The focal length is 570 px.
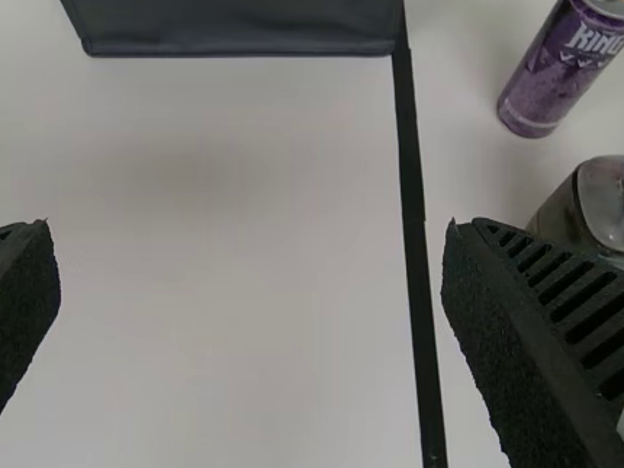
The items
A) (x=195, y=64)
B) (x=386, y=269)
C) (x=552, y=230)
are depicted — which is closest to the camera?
(x=552, y=230)

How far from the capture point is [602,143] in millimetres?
512

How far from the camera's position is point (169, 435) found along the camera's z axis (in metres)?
0.405

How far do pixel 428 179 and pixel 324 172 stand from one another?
8.9 centimetres

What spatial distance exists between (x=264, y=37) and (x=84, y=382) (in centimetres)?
32.7

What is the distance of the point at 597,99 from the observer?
0.528 meters

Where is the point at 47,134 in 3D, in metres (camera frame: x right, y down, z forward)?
(-0.232, -0.087, 0.486)

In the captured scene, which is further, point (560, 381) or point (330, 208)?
point (330, 208)

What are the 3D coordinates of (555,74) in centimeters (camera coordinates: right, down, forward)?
(18.5, -12.1, 43.2)

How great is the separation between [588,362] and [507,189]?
0.435 m

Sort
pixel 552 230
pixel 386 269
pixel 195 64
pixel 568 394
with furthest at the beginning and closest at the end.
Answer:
pixel 195 64
pixel 386 269
pixel 552 230
pixel 568 394

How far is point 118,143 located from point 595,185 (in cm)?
37.1

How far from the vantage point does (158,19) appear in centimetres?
48.4

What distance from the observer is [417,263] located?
1.514 feet

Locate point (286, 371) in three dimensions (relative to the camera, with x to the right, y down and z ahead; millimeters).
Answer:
(-19, 100, 425)

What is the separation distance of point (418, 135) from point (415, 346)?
18.4 cm

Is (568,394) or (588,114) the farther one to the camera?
(588,114)

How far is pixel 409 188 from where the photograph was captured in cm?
48.5

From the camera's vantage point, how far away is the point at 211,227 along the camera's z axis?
463 millimetres

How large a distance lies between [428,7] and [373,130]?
0.513 ft

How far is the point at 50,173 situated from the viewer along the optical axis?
0.473 m

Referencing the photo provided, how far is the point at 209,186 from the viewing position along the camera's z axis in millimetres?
476

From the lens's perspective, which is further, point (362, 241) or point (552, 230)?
point (362, 241)
